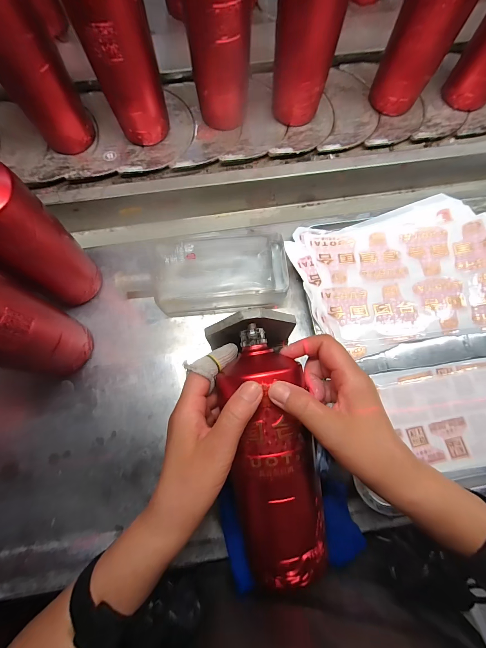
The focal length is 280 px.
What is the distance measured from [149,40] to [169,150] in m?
0.123

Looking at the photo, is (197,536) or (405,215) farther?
(405,215)

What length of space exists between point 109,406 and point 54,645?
0.679 ft

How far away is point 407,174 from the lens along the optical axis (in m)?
0.455

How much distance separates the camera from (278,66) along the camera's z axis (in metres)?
0.401

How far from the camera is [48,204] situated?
15.88 inches

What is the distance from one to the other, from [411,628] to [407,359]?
266 millimetres

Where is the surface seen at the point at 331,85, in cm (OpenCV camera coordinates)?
(15.2, -40.9, 48.7)

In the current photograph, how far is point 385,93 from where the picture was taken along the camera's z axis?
444mm

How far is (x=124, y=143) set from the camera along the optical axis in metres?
0.452

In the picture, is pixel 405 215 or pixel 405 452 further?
pixel 405 215

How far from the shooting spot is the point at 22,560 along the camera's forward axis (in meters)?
0.316

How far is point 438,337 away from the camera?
15.36 inches

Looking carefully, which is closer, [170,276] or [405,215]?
[170,276]

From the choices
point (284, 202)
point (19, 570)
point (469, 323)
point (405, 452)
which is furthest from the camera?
point (284, 202)

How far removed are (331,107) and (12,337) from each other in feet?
1.830

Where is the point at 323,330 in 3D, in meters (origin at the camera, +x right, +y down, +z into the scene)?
(0.106, 0.009, 0.371)

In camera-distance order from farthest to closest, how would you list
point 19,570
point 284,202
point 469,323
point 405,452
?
1. point 284,202
2. point 469,323
3. point 19,570
4. point 405,452

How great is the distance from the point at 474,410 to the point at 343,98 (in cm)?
52.0

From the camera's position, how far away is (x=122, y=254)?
0.434m

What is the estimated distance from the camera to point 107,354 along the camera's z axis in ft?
1.257

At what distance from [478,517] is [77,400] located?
424 millimetres

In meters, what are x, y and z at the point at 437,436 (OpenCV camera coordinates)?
(0.241, 0.139, 0.350)
